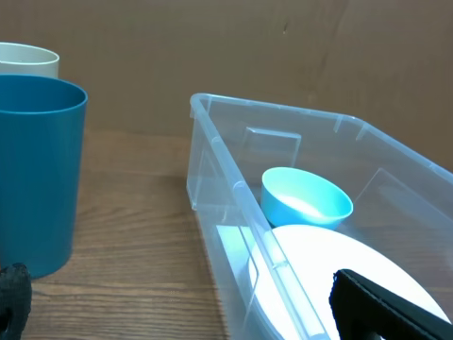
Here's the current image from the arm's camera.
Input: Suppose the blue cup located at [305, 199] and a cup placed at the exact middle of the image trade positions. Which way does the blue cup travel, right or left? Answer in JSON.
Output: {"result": "left"}
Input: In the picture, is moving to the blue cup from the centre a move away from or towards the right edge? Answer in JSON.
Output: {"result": "towards"}
